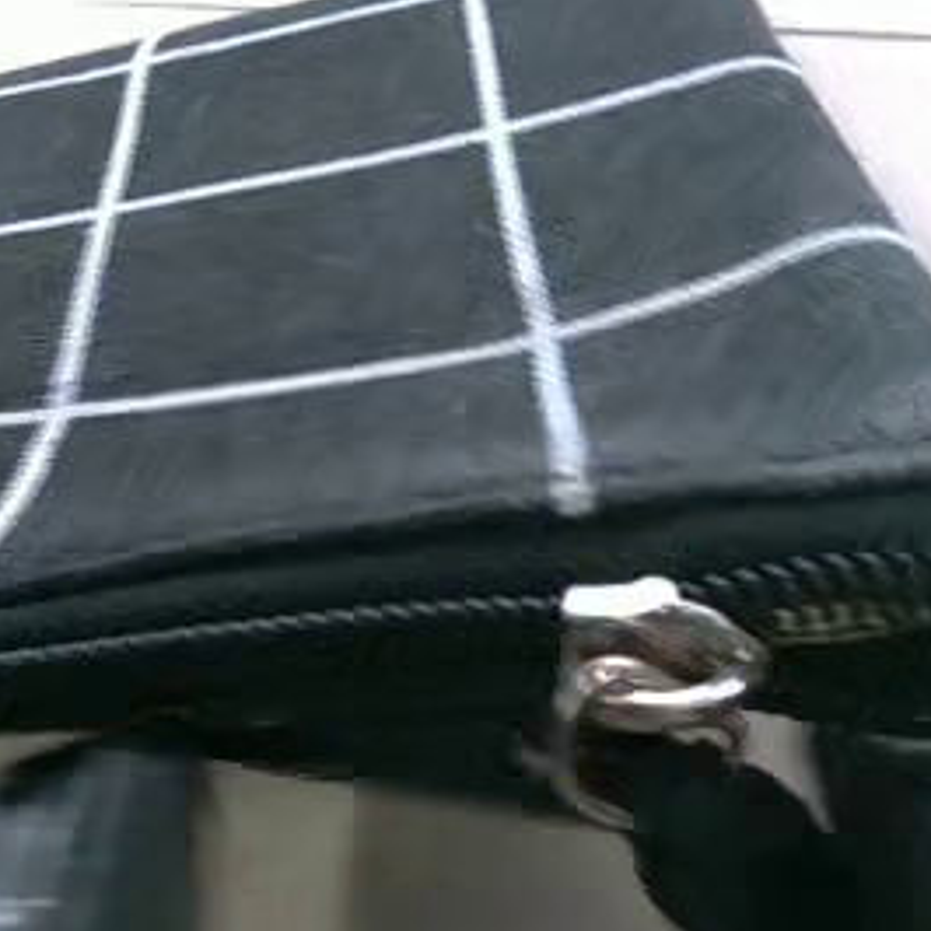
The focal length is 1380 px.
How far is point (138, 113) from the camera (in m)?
0.160
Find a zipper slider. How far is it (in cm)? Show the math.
Pixel: (659, 663)
Edges: (554, 694), (742, 715)
Size in pixels = √((742 − 554)² + (715 − 694)²) = 189 px
Actual size ≈ 1.1 cm
Depth = focal length × actual size ÷ size in pixels = 1380 × 1.1 ÷ 189 = 8.0 cm
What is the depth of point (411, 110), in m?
0.145
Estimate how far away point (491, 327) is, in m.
0.107
